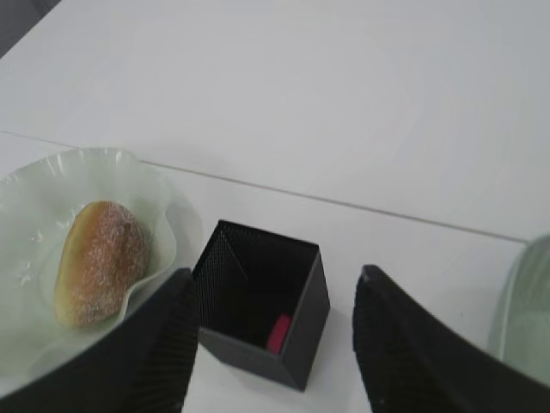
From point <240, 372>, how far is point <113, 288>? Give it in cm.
12.3 cm

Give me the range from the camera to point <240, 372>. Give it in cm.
33.0 cm

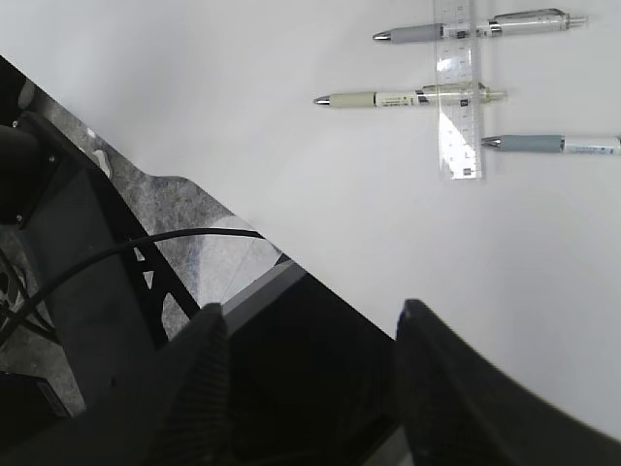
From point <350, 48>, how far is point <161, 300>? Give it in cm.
33.2 cm

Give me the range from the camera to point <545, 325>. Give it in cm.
33.0 cm

